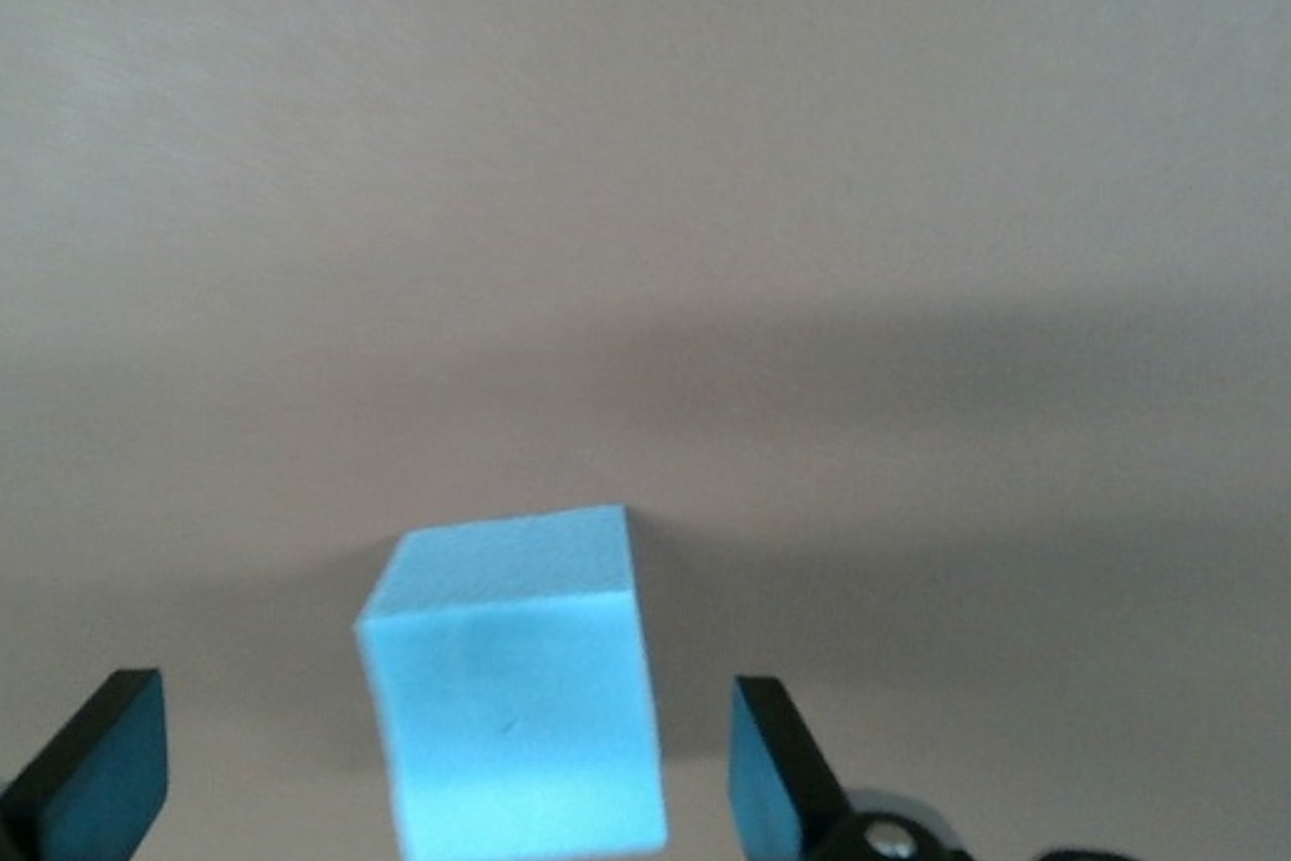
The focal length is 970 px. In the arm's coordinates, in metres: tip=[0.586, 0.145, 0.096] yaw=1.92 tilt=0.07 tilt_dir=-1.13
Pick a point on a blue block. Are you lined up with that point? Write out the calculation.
Blue block: at (501, 628)
Spot straight below the gripper: (477, 621)
Error right in the image ≈ 0.005 m
Error up in the image ≈ -0.002 m
Image right, in the arm's axes = (cos(yaw), sin(yaw)) = (cos(1.92), sin(1.92)) = (-0.342, 0.940)
Image up, in the arm's axes = (-sin(yaw), cos(yaw)) = (-0.940, -0.342)
Move = error right * image right + error up * image up = 0.005 * (-0.342, 0.940) + (-0.002) * (-0.940, -0.342) = (0.000, 0.005) m
Goal = tip + move = (0.586, 0.145) + (0.000, 0.005) = (0.586, 0.150) m
Length of the move = sqrt(0.000^2 + 0.005^2) = 0.005 m
Lined up (within 0.02 m)? 0.005 < 0.02, so yes
